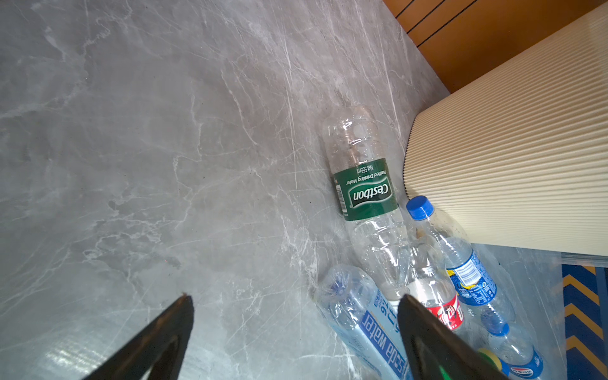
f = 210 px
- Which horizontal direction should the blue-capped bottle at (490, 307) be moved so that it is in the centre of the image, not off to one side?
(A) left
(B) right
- A
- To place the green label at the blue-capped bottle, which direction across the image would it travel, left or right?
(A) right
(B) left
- A
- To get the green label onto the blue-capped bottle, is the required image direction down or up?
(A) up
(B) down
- B
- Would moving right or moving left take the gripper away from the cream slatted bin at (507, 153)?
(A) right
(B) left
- B
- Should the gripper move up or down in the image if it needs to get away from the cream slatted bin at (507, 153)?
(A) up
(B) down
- B
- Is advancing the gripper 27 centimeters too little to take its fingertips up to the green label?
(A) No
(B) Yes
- A
